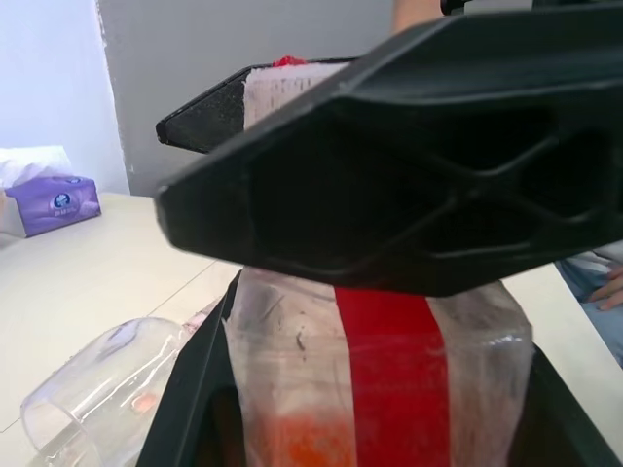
Depth estimate for the surface at column 238, row 369, please. No need to be exact.
~6 cm.

Depth estimate for the surface at column 194, row 269, please. No need to be exact.
~45 cm.

Depth estimate for the surface at column 75, row 120, please. No need to be exact.
~73 cm.

Depth estimate for the surface at column 581, row 348, please. No need to be exact.
~31 cm.

Depth estimate for the surface at column 179, row 312, please. No need to be exact.
~36 cm.

Depth estimate for the surface at column 91, row 51, please. No need to be exact.
~75 cm.

From the surface at column 238, row 369, how far is the surface at column 75, row 120? No need to be exact.
~83 cm.

